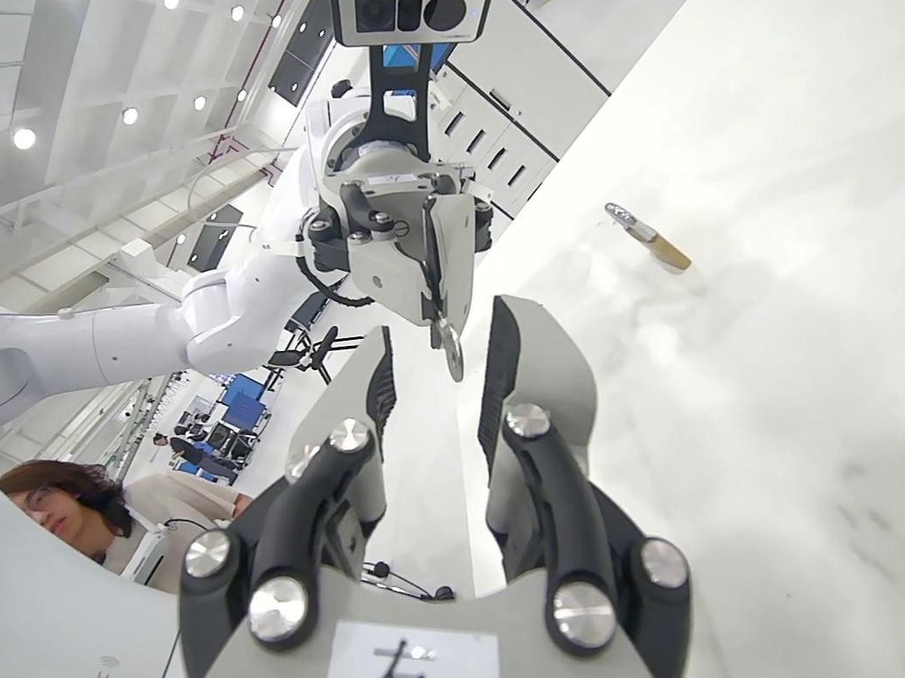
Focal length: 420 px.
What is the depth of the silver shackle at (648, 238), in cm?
28.1
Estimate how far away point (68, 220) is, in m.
4.48
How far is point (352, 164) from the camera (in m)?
0.22
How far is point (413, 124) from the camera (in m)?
0.24
